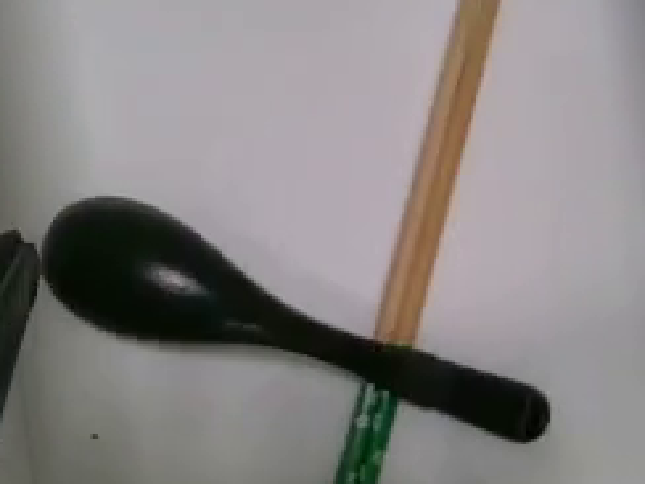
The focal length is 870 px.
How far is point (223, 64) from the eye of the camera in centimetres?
26.7

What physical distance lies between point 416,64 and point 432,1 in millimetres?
22

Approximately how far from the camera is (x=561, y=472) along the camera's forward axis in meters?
0.269

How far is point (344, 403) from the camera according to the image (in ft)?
0.854

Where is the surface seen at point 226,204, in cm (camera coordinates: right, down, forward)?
(-2.9, -1.1, 26.1)

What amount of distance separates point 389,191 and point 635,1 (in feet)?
0.346

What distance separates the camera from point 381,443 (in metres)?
0.257

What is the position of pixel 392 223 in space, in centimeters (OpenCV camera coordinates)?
(2.2, -0.5, 27.1)

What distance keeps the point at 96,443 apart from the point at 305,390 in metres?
0.063

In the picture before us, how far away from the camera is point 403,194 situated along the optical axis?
0.273 meters

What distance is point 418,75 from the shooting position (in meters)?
0.278

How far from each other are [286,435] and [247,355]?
0.087 ft

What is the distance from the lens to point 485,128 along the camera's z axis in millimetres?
279

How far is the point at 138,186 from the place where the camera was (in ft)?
0.839
